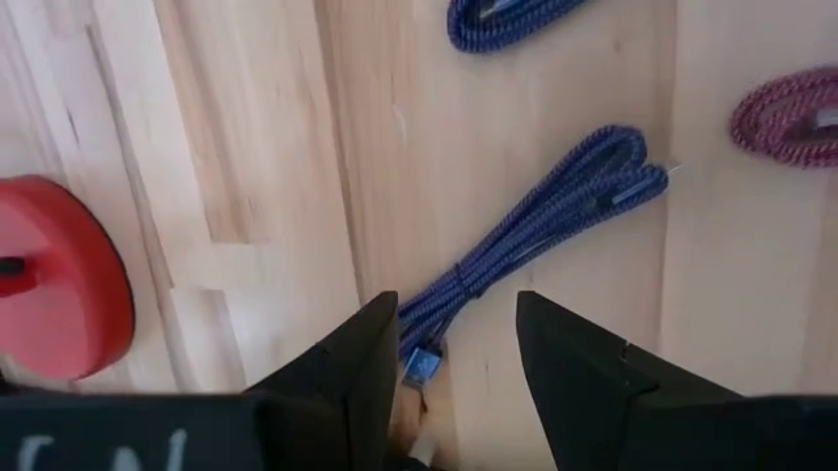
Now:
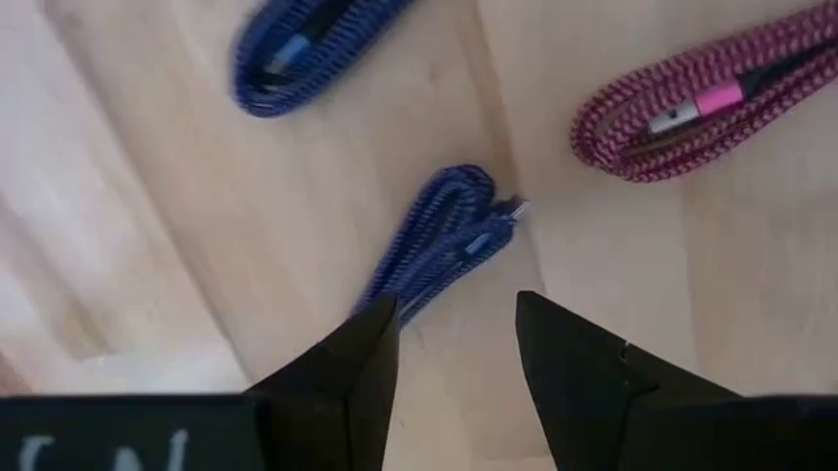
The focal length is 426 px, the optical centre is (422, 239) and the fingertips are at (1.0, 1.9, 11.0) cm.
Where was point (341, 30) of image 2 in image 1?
out of view
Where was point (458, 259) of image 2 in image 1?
[600, 208]
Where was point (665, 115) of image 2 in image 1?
[834, 110]
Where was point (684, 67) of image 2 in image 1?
out of view
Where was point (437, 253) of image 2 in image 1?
[579, 200]
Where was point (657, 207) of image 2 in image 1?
[800, 198]
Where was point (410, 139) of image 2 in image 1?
[582, 97]
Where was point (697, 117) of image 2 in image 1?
out of view
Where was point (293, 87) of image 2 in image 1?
[498, 30]
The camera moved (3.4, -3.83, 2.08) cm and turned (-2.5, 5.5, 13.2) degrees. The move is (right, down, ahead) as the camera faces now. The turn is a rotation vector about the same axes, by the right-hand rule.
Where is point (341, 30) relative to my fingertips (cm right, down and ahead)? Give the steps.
Match in image 1: out of view, so can't triangulate
Depth ≈ 12.1 cm
Right of the camera = (x − centre x) × depth / focal length = (341 − 422) × 12.1 / 426 = -2.3 cm
Down from the camera = (y − centre y) × depth / focal length = (30 − 239) × 12.1 / 426 = -5.9 cm
Offset = (right, down, depth) − fingertips = (-2.3, -5.9, 12.1) − (1.0, 1.9, 11.0) = (-3.3, -7.8, 1.1) cm
Between the fingers? no
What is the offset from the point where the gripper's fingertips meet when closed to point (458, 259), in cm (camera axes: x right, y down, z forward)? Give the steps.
Match in image 1: (600, 208)
Lens distortion: small
Corrected for the turn = (600, 208) rotated by (2.5, -5.5, -13.2) degrees = (542, 157)
Disparity in y = 157 − 259 = -102 px
Pixels from centre = 157 − 239 = -82 px
Depth = (focal length × move down − pixels from centre × move ahead) / disparity = (426 × (-3.83) − (-82) × 2.08) / (-102) = (-1631.58 − (-170.56)) / (-102) = -1461.02 / (-102) = 14.3 cm
Right of the camera = (x − centre x) × depth / focal length = (458 − 422) × 14.3 / 426 = 1.2 cm
Down from the camera = (y − centre y) × depth / focal length = (259 − 239) × 14.3 / 426 = 0.7 cm
Offset = (right, down, depth) − fingertips = (1.2, 0.7, 14.3) − (1.0, 1.9, 11.0) = (0.2, -1.2, 3.3) cm
Between the fingers? no
